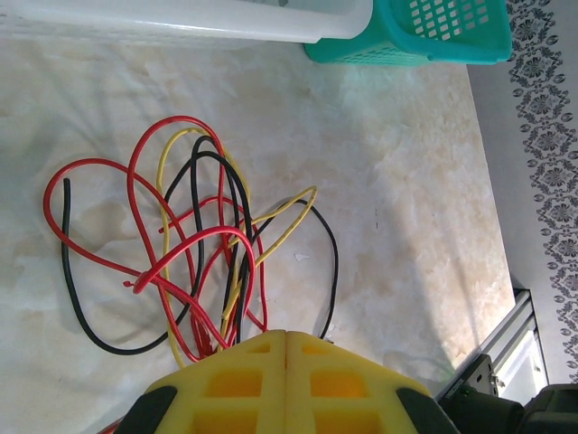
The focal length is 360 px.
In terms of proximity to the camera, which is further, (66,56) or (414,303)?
(414,303)

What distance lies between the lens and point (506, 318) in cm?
56.6

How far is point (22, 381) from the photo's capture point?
7.13 inches

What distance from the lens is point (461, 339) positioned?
1.536 feet

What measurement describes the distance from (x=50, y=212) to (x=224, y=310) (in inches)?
4.79

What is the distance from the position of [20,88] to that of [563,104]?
686mm

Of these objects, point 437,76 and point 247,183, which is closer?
point 247,183

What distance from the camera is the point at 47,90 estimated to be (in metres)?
0.201

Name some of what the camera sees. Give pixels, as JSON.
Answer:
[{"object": "wires", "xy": [191, 239]}]

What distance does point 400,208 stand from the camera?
1.343 feet

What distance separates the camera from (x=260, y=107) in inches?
11.68

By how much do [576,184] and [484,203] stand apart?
0.488 feet

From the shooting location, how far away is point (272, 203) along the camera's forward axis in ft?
0.963

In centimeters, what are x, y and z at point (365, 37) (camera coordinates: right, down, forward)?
(6.3, -13.9, 26.9)

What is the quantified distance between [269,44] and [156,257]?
0.207m

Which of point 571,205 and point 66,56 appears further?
point 571,205

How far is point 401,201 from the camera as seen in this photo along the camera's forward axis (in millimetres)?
412

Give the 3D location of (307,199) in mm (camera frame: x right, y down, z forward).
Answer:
(22, -18, 319)
